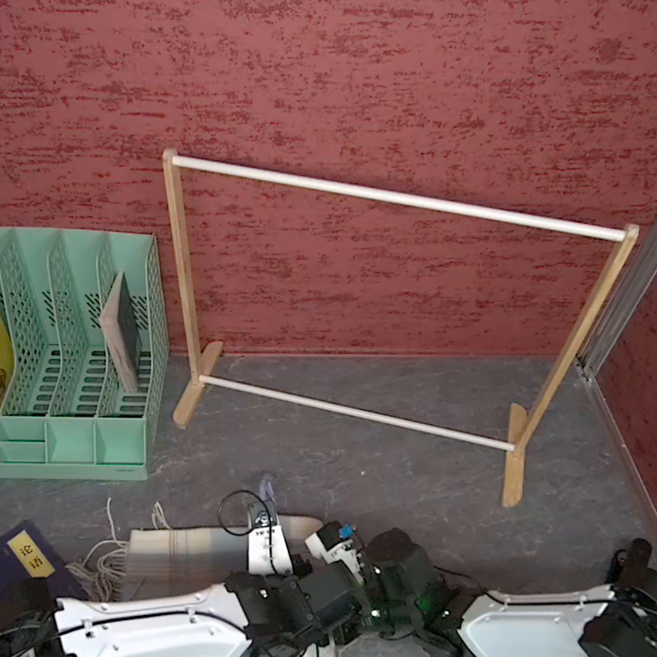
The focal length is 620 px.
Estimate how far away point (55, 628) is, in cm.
46.2
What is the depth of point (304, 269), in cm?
111.4
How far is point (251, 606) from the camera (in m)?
0.590
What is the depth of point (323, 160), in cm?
95.1
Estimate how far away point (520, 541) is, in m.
0.988
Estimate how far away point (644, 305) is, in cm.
111.2
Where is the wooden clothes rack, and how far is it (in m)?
(204, 356), 1.225 m
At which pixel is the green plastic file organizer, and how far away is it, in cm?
(63, 423), 102.1 cm
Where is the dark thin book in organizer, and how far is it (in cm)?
(118, 322), 102.8 cm
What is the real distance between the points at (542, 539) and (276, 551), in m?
0.501
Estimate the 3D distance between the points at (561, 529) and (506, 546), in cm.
10.2
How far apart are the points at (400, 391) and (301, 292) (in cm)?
26.6
